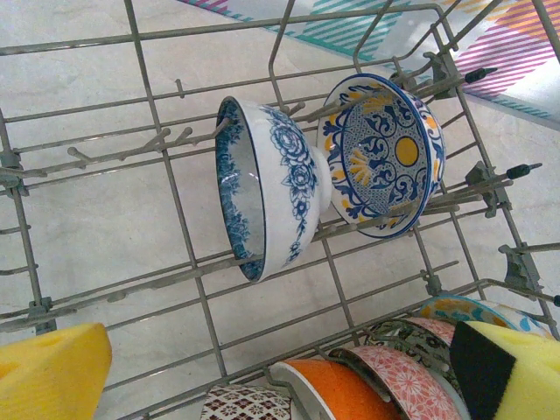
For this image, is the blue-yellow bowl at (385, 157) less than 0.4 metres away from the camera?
yes
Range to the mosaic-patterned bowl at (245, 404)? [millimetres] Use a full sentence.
The camera is separated from the mosaic-patterned bowl at (245, 404) by 187 millimetres.
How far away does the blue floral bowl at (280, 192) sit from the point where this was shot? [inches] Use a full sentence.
Relative to the camera, the blue floral bowl at (280, 192) sits at a depth of 6.7 inches.
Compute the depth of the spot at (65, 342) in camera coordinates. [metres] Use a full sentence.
The camera sees the spot at (65, 342) at a depth of 0.077 metres.
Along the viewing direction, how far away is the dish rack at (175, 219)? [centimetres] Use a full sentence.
The z-distance from the camera to the dish rack at (175, 219) is 30.5 centimetres.
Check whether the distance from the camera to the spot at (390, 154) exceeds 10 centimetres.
yes
